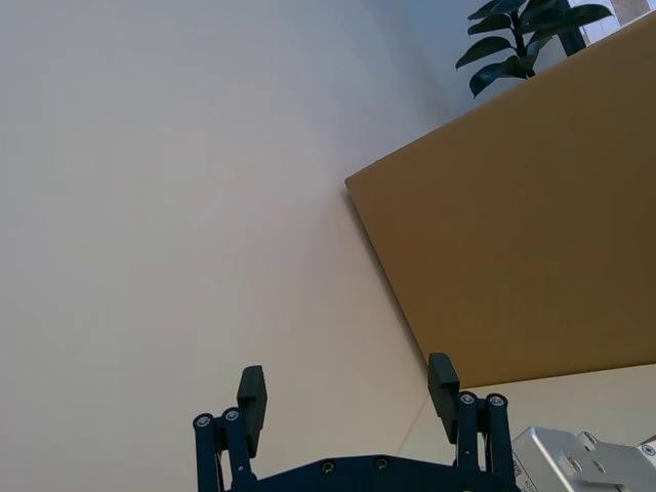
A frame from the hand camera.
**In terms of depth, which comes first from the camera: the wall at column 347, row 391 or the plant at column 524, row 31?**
That would be the wall.

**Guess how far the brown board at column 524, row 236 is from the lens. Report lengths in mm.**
Close to 725 millimetres.

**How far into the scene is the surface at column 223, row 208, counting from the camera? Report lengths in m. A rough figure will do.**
The depth is 0.60 metres.

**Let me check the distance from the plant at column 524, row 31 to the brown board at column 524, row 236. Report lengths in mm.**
Around 1172 millimetres, point to point.

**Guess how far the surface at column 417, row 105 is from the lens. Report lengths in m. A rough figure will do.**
Close to 1.46 metres.

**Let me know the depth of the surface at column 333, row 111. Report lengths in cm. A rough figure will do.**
The depth is 95 centimetres.

